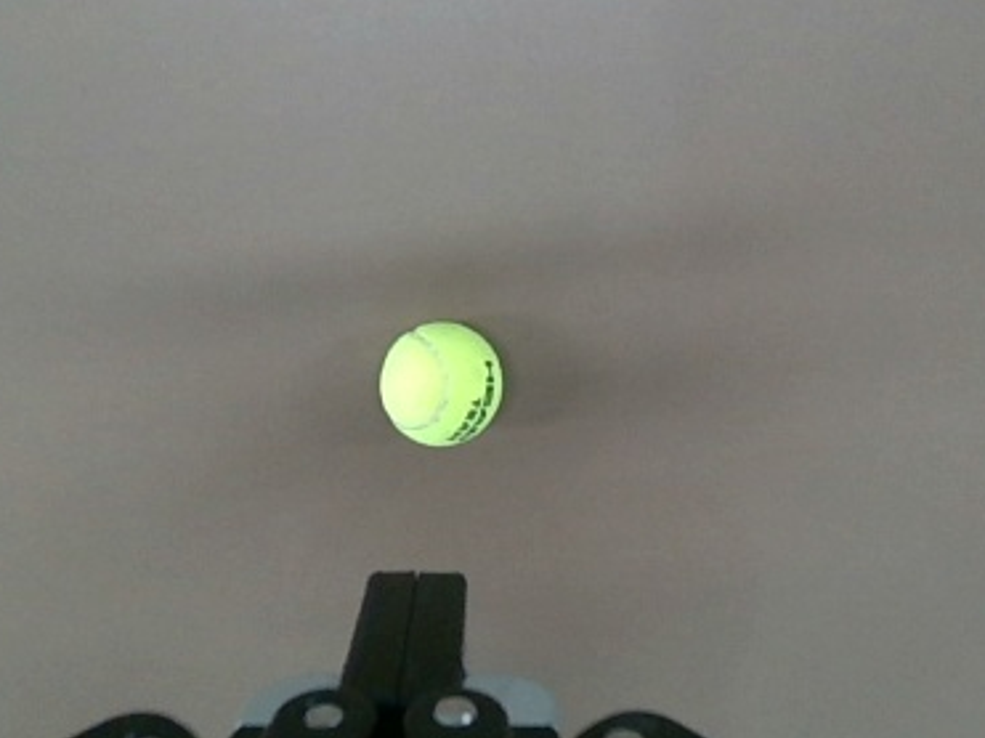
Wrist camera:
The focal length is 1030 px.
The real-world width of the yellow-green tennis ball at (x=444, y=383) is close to 6.4 cm.
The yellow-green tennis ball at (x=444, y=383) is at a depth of 53.3 cm.
